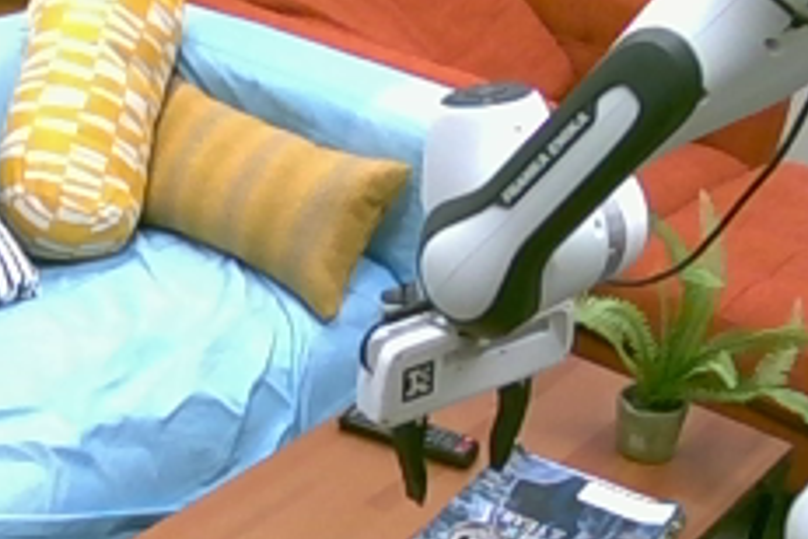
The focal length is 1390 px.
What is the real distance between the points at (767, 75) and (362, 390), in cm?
40.8
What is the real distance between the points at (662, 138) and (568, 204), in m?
0.070
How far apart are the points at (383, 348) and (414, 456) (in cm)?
11.6
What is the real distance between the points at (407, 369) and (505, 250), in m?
0.201
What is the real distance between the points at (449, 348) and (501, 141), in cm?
17.5
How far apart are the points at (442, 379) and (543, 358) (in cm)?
10.6
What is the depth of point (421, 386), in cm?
109.9
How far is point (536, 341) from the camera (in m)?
1.143
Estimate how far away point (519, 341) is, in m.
1.133
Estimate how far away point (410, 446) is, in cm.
114.5
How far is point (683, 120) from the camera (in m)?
0.799
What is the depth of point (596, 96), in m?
0.817
